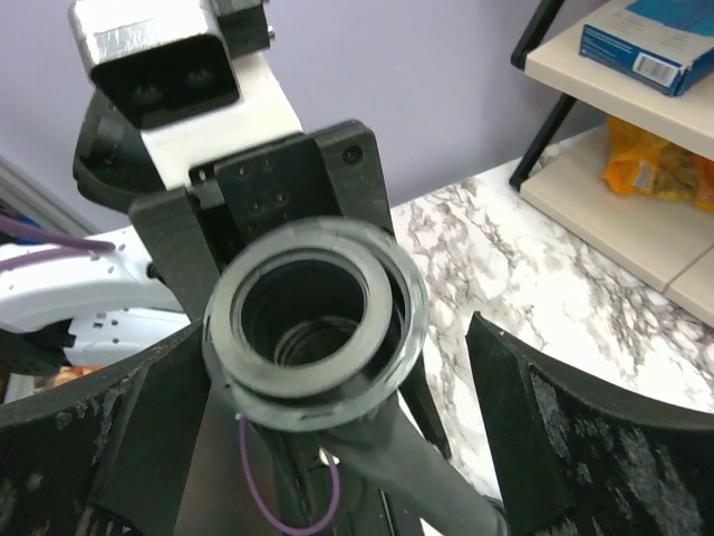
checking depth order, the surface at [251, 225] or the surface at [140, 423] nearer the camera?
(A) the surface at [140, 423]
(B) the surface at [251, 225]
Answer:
A
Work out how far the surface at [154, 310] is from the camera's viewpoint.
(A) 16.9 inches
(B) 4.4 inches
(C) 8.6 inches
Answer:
A
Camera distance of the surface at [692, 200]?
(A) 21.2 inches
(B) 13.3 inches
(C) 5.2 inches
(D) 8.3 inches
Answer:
A
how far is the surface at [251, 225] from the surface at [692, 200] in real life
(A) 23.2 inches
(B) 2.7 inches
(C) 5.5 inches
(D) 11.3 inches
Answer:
A
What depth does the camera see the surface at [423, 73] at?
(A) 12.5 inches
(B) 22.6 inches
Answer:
B
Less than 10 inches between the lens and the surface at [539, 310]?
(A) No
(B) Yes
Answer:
A
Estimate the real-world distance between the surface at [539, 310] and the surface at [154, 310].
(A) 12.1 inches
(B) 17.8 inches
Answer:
B
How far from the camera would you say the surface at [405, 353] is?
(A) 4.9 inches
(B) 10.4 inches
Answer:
A
